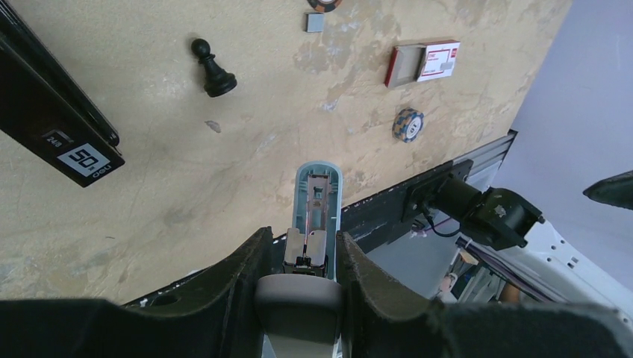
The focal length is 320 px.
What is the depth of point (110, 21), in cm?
16.1
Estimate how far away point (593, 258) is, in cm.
67.1
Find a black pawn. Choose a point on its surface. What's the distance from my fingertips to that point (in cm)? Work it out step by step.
Where the fingertips would meet: pixel (304, 234), depth ~ 14.8 cm
Black pawn: pixel (220, 82), depth ~ 19.7 cm
Ahead = object depth - fingertip depth = 19.7 - 14.8 = 4.9 cm
Right of the fingertips ~ -5.4 cm
Down from the fingertips ~ -8.6 cm
Distance = sqrt(ahead**2 + right**2 + down**2) = sqrt(4.9**2 + (-5.4)**2 + (-8.6)**2) = 11.3 cm
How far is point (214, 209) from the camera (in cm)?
26.9
